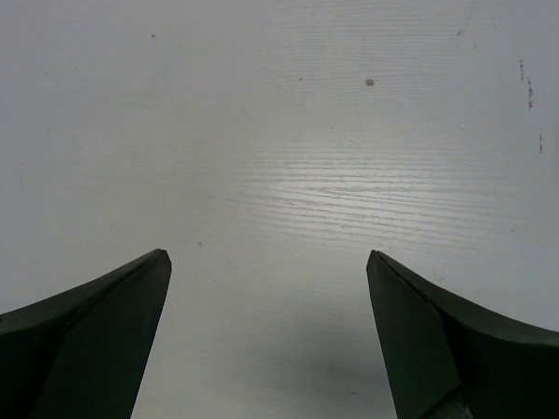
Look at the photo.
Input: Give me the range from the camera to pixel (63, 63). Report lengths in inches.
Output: About 14.6 in
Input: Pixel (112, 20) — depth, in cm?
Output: About 36.1 cm
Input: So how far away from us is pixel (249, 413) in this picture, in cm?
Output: About 27.9 cm
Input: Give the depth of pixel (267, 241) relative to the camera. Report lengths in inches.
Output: About 11.5 in
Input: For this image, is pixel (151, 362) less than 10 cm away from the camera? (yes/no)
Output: No
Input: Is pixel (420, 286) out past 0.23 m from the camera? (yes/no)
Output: No
